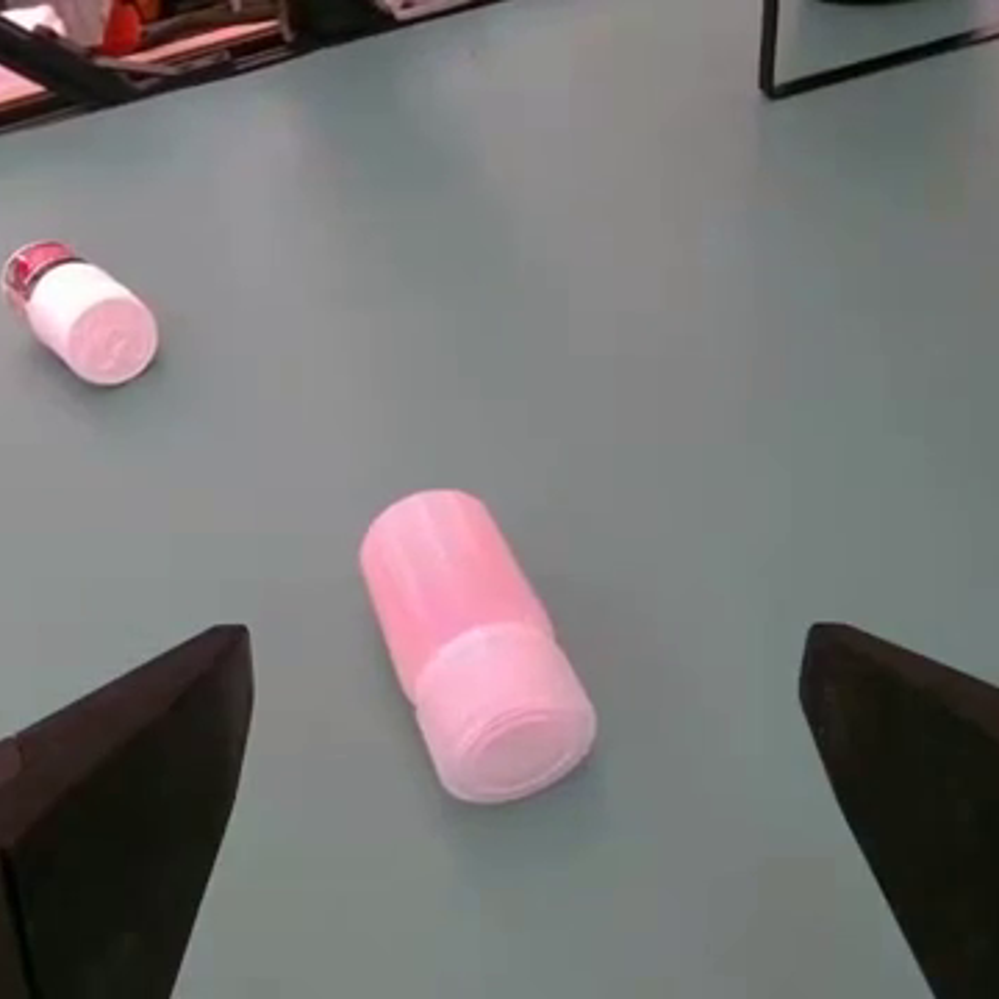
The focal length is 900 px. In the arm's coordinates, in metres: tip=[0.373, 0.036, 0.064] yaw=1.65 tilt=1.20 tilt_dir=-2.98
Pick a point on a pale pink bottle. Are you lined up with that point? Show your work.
Pale pink bottle: pixel (470, 645)
Where the gripper would land, going straight down: (594, 921)
Gap right in the picture ≈ -0.016 m
Gap up in the picture ≈ 0.040 m
Picture right, in the arm's axes = (cos(yaw), sin(yaw)) = (cos(1.65), sin(1.65)) = (-0.079, 0.997)
Picture up, in the arm's axes = (-sin(yaw), cos(yaw)) = (-0.997, -0.079)
Move = gap right × picture right + gap up × picture up = -0.016 × (-0.079, 0.997) + 0.040 × (-0.997, -0.079) = (-0.039, -0.019) m
New position = tip + move = (0.373, 0.036) + (-0.039, -0.019) = (0.334, 0.017) m
Distance to move = √((-0.039)² + (-0.019)²) = 0.043 m
Lined up (within 0.02 m)? 0.043 ≥ 0.02, so no
